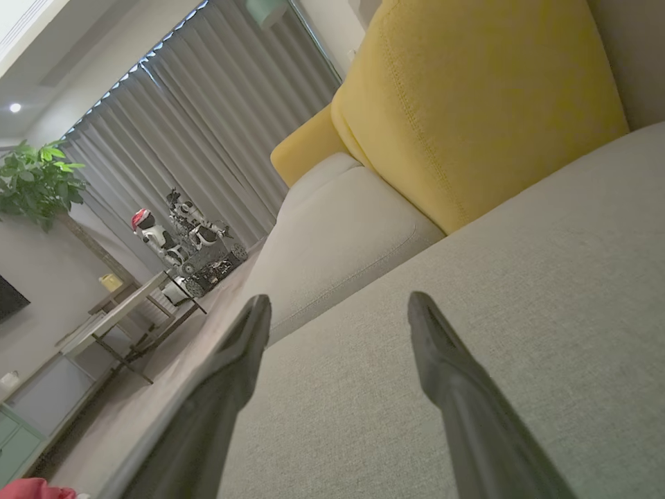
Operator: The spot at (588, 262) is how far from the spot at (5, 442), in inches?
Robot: 102.5
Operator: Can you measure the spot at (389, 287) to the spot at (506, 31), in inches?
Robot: 14.9
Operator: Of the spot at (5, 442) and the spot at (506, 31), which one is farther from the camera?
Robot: spot at (5, 442)
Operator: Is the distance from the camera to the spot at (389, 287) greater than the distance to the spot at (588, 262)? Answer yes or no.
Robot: Yes.
